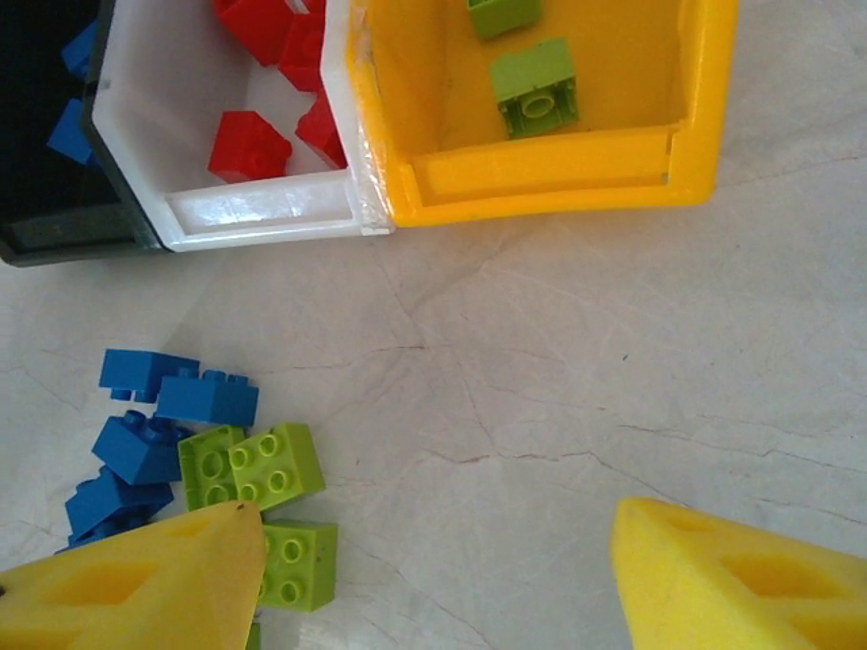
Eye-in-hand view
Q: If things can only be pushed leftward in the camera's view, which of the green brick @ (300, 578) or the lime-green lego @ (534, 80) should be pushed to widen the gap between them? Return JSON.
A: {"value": "the green brick"}
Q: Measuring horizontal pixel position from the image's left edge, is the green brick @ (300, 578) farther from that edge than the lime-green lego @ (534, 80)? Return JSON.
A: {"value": "no"}
